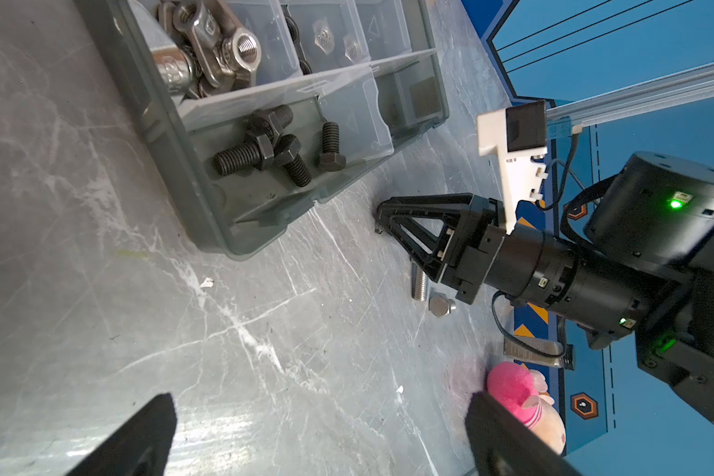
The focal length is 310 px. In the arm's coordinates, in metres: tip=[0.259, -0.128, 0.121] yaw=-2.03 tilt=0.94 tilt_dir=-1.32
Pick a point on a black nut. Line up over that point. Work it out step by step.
Black nut: pixel (256, 136)
Where the gripper would land: (176, 348)
Gap right in the image ≈ 0.034 m
Gap up in the image ≈ 0.117 m
Image right, in the arm's axes = (cos(yaw), sin(yaw)) = (cos(-2.03), sin(-2.03)) = (-0.443, -0.896)
Image up, in the arm's axes = (-sin(yaw), cos(yaw)) = (0.896, -0.443)
Move = gap right * image right + gap up * image up = 0.034 * (-0.443, -0.896) + 0.117 * (0.896, -0.443) = (0.090, -0.082) m
Target = tip + move = (0.259, -0.128) + (0.090, -0.082) = (0.349, -0.210) m
Distance to move = sqrt(0.090^2 + (-0.082)^2) = 0.122 m
Lined up before moving (within 0.02 m)? 0.122 >= 0.02, so no
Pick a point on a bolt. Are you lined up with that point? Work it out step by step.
Bolt: pixel (332, 161)
Where the gripper would land: (176, 348)
Gap right in the image ≈ 0.103 m
Gap up in the image ≈ 0.119 m
Image right, in the arm's axes = (cos(yaw), sin(yaw)) = (cos(-2.03), sin(-2.03)) = (-0.443, -0.896)
Image up, in the arm's axes = (-sin(yaw), cos(yaw)) = (0.896, -0.443)
Move = gap right * image right + gap up * image up = 0.103 * (-0.443, -0.896) + 0.119 * (0.896, -0.443) = (0.061, -0.145) m
Target = tip + move = (0.259, -0.128) + (0.061, -0.145) = (0.320, -0.273) m
Distance to move = sqrt(0.061^2 + (-0.145)^2) = 0.157 m
Lined up (within 0.02 m)? 0.157 >= 0.02, so no
